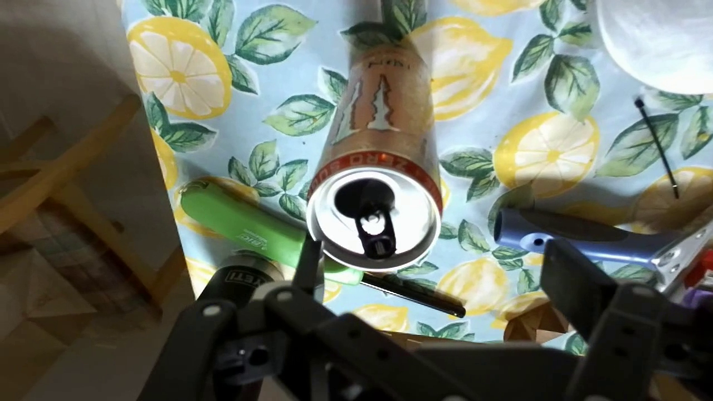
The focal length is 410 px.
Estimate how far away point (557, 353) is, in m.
0.093
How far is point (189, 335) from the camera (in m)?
0.096
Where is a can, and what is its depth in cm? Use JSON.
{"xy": [375, 204], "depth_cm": 16.0}
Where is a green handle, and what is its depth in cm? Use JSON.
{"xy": [263, 234], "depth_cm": 35.8}
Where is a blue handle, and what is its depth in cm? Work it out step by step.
Location: (526, 227)
Opposite edges: (495, 225), (659, 250)
Apparent size = √((659 - 495)² + (250 - 225)²) = 166 px
True size ≈ 12.4 cm
Distance = focal length × true size / apparent size = 410 × 12.4 / 166 = 30.6 cm
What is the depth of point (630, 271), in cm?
37.3
